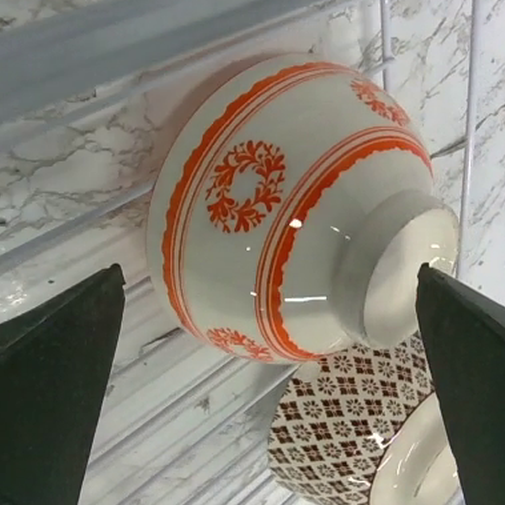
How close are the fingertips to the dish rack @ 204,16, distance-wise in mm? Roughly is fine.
90 millimetres
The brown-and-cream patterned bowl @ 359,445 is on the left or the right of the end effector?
right
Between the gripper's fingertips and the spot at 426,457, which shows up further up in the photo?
the gripper's fingertips
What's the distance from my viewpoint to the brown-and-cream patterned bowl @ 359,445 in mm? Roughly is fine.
224 millimetres
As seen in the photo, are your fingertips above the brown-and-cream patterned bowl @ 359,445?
yes
